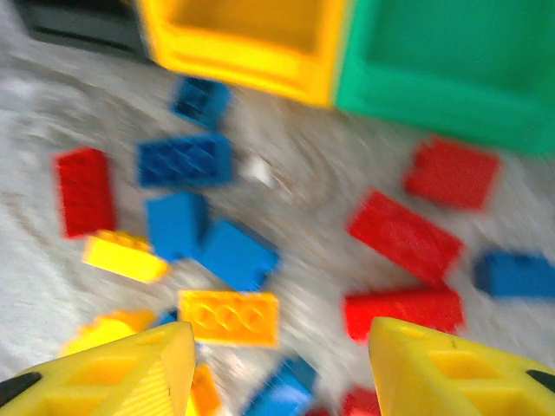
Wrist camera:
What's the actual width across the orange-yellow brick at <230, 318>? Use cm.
3.4 centimeters

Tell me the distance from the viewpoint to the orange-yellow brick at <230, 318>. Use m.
0.216 meters

